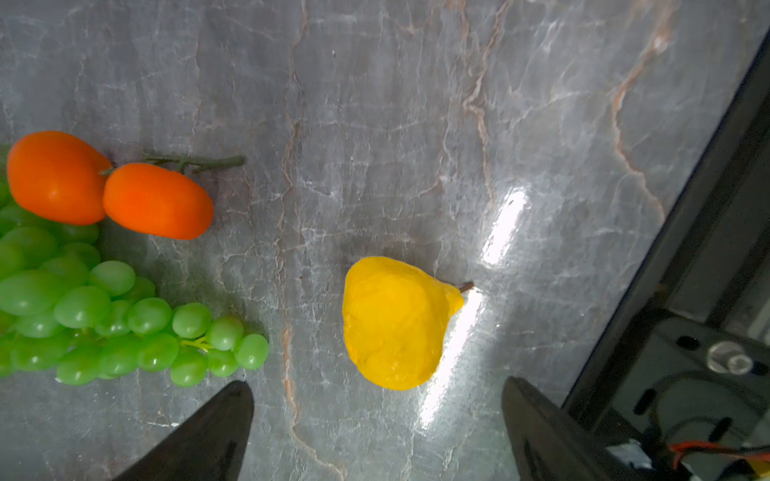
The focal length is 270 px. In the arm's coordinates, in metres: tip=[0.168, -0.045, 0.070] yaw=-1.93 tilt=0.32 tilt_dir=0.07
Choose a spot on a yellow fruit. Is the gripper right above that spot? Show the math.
Yellow fruit: pixel (396, 325)
Going straight down, the gripper lands at: (378, 365)
Gap right in the image ≈ 0.007 m
Gap up in the image ≈ 0.015 m
Image right, in the arm's axes = (cos(yaw), sin(yaw)) = (cos(-1.93), sin(-1.93)) = (-0.352, -0.936)
Image up, in the arm's axes = (-sin(yaw), cos(yaw)) = (0.936, -0.352)
Move = gap right × image right + gap up × image up = 0.007 × (-0.352, -0.936) + 0.015 × (0.936, -0.352) = (0.012, -0.012) m
Goal = tip + move = (0.168, -0.045) + (0.012, -0.012) = (0.180, -0.057) m
Length of the move = √(0.012² + (-0.012)²) = 0.017 m
Lined up (within 0.02 m)? 0.017 < 0.02, so yes
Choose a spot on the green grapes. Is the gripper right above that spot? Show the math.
Green grapes: pixel (83, 308)
Going straight down, the gripper lands at: (378, 365)
Gap right in the image ≈ -0.140 m
Gap up in the image ≈ 0.014 m
Image right, in the arm's axes = (cos(yaw), sin(yaw)) = (cos(-1.93), sin(-1.93)) = (-0.352, -0.936)
Image up, in the arm's axes = (-sin(yaw), cos(yaw)) = (0.936, -0.352)
Move = gap right × image right + gap up × image up = -0.140 × (-0.352, -0.936) + 0.014 × (0.936, -0.352) = (0.062, 0.126) m
Goal = tip + move = (0.168, -0.045) + (0.062, 0.126) = (0.230, 0.081) m
Length of the move = √(0.062² + 0.126²) = 0.140 m
Lined up (within 0.02 m)? 0.140 ≥ 0.02, so no
